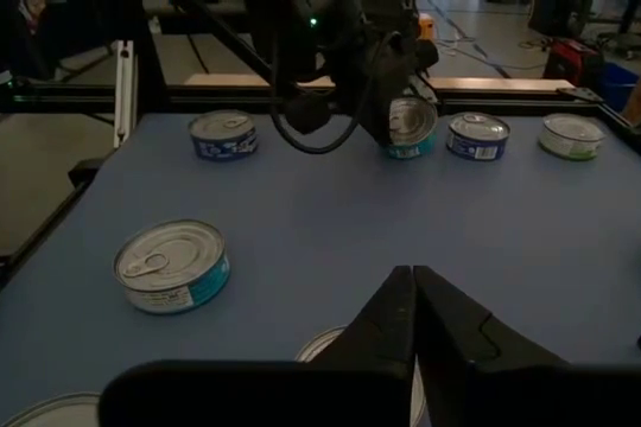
Comparing the teal tin at column 413, row 114 and the blue-sided tin at column 171, row 261, the object at the greater distance from the gripper's fingertips is the teal tin.
the blue-labelled tin at column 223, row 132 is the destination; in depth from the camera, the blue-sided tin at column 171, row 261 goes farther
The side of the image the blue-labelled tin at column 223, row 132 must move toward to reach the teal tin at column 413, row 114 is the right.
Considering only the image's vertical axis, the way the blue-labelled tin at column 223, row 132 lies from the blue-sided tin at column 171, row 261 is up.
